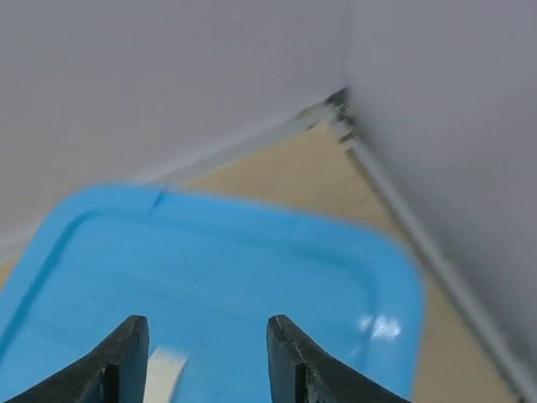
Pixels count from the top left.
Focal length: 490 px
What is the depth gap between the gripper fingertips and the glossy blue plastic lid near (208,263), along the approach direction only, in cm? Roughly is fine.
Roughly 9 cm.
